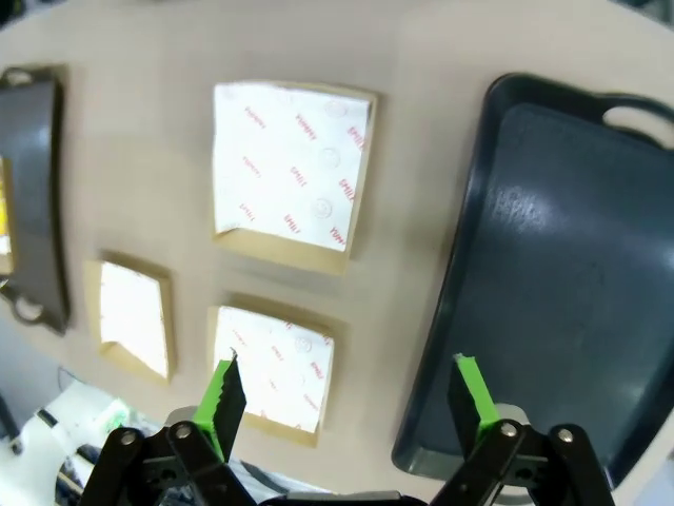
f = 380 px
Depth of the point at (263, 458) from the viewer?
[A] 92.9 centimetres [B] 44.6 centimetres [C] 10.3 centimetres [D] 21.4 centimetres
-> [B]
camera to the point at (438, 485) longer than camera to the point at (596, 16)?
[A] Yes [B] No
-> [A]
How far is the point at (432, 44) from me, looking through this camera?
[A] 17.4 centimetres [B] 25.7 centimetres
-> [B]
Tell me how far into the scene the point at (390, 18) sits, measured from the camera.
[A] 16.1 centimetres [B] 6.3 centimetres [C] 10.0 centimetres [D] 25.9 centimetres
-> [D]
the point at (463, 229) further than 10 centimetres from cam
[A] Yes [B] No
-> [A]
Compute the depth of the point at (464, 77) in camera coordinates.
[A] 42.7 centimetres [B] 25.9 centimetres
-> [B]
How much distance lies between the point at (464, 77) and the point at (596, 16), point to point?
[A] 7.2 centimetres [B] 43.3 centimetres [C] 13.1 centimetres [D] 23.8 centimetres
-> [C]
